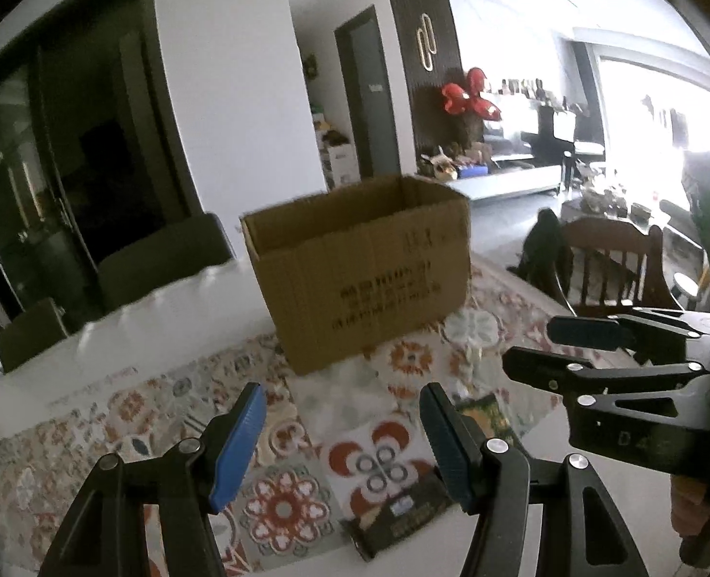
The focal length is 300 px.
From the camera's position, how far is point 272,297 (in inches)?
10.07

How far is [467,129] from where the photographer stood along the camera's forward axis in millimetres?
2255

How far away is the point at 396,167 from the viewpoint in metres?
2.83

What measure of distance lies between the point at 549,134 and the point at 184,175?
11.951 ft

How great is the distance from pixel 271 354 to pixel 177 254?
1.409 ft

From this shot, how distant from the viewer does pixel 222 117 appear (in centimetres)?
104.4

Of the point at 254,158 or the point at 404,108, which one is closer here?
the point at 254,158

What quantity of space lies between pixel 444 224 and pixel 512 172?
8.907 feet

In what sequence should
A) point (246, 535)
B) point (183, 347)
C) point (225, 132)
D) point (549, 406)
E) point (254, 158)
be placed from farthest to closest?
point (254, 158) > point (225, 132) > point (183, 347) > point (549, 406) > point (246, 535)

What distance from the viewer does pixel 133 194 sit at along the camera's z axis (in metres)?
1.15

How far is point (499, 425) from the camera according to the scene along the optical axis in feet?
0.73

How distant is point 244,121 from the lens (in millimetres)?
1097

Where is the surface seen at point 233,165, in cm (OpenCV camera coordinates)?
(-53.1, -55.4, 116.7)

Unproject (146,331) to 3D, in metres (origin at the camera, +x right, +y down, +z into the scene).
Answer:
(-0.377, 0.071, 0.441)

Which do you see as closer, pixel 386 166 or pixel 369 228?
pixel 369 228

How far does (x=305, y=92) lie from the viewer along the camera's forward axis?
1.15 m

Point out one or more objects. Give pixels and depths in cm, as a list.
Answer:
- dark snack bar (403, 518): 17.1 cm
- cardboard box (361, 273): 28.0 cm

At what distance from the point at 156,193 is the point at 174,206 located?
149 mm
